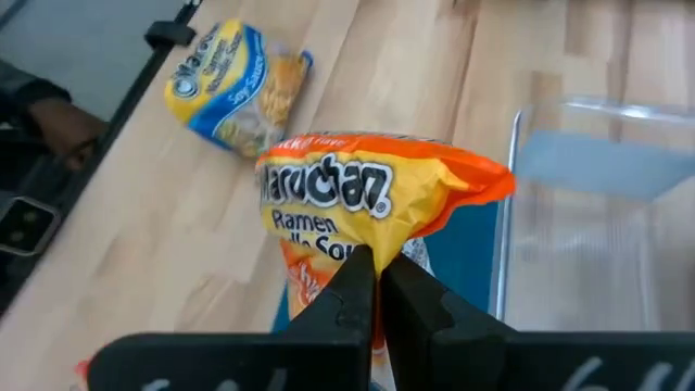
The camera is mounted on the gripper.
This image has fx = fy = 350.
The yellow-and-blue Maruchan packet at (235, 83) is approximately 9 centimetres in width.
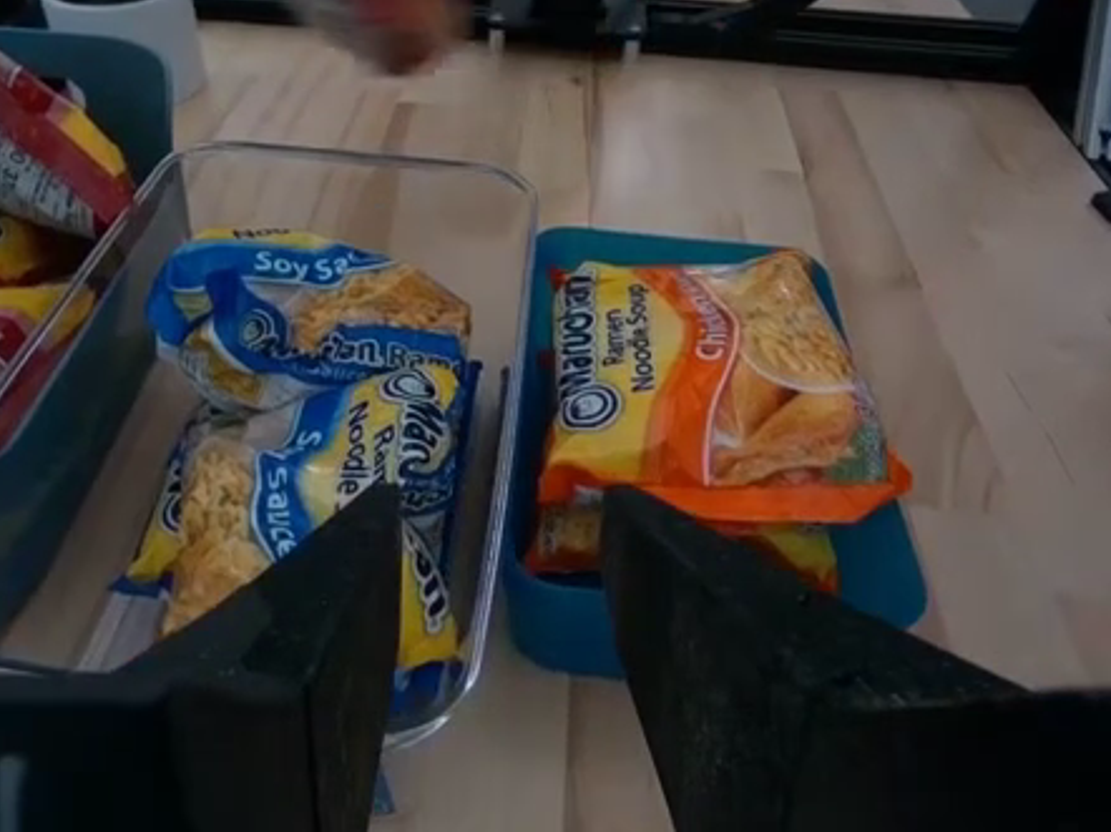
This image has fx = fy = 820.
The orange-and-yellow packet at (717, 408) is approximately 10 centimetres in width.
